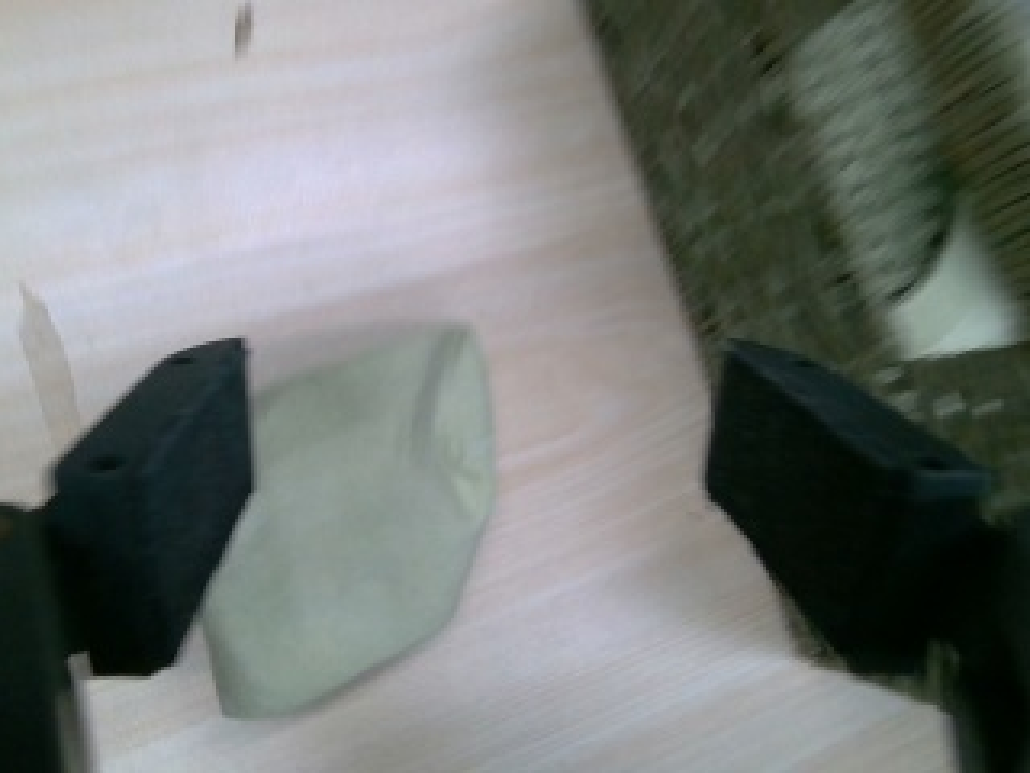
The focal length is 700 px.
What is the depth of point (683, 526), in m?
0.224
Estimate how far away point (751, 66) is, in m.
0.179
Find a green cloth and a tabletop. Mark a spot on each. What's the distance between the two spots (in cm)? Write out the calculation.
Green cloth: at (358, 497), depth ≈ 20.5 cm
Tabletop: at (288, 178), depth ≈ 21.3 cm
Difference across the image ≈ 9.9 cm
Depth difference = 21.3 - 20.5 = 0.8 cm
Distance = √(difference across the image² + depth difference²) = √(9.9² + 0.8²) = 9.9 cm
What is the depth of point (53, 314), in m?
0.195
